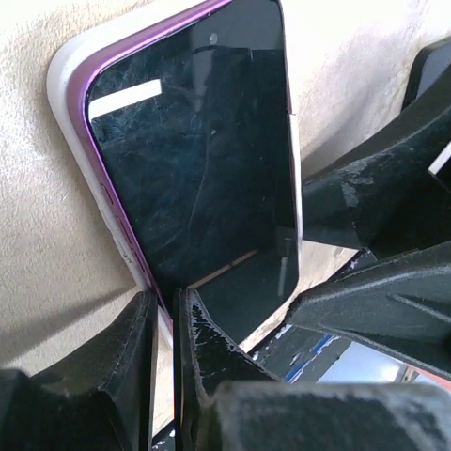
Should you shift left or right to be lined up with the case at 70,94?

Left

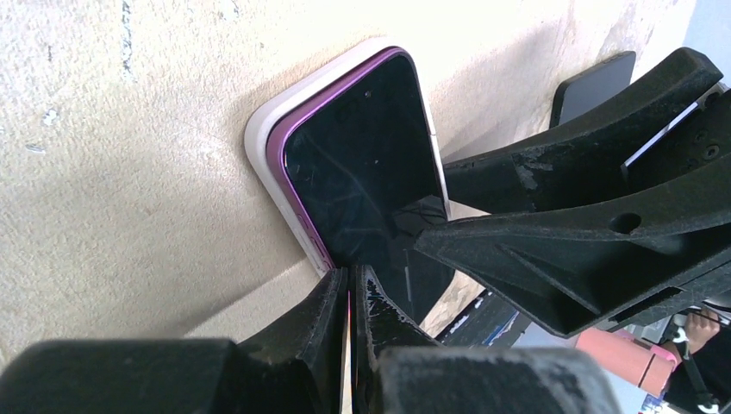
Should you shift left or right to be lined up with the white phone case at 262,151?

Left

